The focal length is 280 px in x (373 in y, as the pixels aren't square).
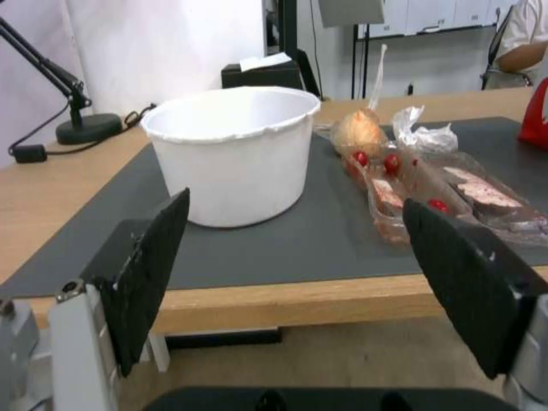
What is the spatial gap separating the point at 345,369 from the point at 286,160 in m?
0.954

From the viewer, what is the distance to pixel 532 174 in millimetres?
392

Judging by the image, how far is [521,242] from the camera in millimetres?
254

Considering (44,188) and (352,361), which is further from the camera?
(352,361)

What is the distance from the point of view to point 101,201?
403 mm

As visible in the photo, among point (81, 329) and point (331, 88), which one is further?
point (331, 88)

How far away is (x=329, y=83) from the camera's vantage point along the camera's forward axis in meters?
2.943

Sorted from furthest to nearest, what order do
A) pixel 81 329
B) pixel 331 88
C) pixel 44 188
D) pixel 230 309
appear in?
pixel 331 88 > pixel 44 188 > pixel 230 309 > pixel 81 329

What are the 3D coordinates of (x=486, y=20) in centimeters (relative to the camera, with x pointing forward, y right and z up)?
(265.5, 205.7, 135.2)

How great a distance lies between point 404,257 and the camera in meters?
0.271

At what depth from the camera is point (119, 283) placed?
0.251ft

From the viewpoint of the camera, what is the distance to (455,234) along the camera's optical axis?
9.1cm

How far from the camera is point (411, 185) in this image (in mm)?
363

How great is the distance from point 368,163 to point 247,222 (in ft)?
0.695

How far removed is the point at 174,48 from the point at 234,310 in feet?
2.449

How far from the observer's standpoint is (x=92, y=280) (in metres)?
0.077

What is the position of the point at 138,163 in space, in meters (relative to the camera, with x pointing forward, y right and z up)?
(0.507, -0.248, 0.060)

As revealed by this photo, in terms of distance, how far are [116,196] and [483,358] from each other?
44.4 cm

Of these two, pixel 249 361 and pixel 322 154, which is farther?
pixel 249 361

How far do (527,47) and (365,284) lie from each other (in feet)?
6.782

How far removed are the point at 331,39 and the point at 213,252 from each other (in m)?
2.886

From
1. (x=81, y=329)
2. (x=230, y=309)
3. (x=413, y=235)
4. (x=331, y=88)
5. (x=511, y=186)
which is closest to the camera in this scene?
(x=81, y=329)

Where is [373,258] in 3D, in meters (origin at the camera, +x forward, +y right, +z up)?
(0.274, 0.098, -0.039)
